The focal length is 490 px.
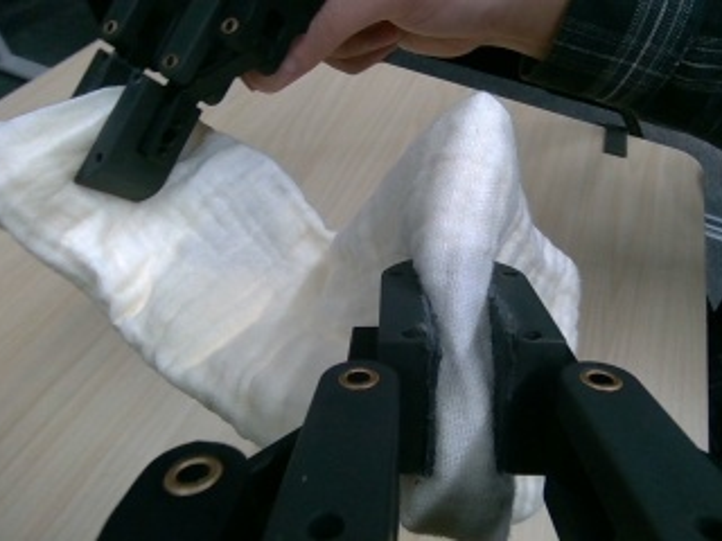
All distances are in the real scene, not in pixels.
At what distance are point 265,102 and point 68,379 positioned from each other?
289 millimetres

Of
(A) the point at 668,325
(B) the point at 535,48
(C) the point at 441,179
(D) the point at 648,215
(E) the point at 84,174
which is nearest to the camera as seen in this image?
(C) the point at 441,179

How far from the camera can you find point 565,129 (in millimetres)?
456

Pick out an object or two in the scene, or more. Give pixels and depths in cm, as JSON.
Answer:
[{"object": "white cloth", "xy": [269, 271], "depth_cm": 16.8}]

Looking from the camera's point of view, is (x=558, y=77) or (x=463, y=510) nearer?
(x=463, y=510)

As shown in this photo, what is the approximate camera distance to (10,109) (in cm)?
44.8

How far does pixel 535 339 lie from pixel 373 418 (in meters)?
0.031

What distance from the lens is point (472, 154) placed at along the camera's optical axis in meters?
0.111

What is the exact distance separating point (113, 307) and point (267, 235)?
0.052 meters

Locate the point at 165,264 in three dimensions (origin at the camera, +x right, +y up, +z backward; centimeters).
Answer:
(-6.3, 0.2, -16.5)

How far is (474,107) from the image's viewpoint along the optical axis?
0.403 feet

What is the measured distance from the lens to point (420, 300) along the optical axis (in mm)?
91

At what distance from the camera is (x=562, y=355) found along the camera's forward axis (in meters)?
0.074

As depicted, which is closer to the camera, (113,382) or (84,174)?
(84,174)

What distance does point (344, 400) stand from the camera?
2.62 inches

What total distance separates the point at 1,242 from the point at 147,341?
27.2 cm

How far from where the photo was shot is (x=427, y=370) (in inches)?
3.09

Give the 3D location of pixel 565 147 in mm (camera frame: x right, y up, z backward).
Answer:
(191, 115, -440)
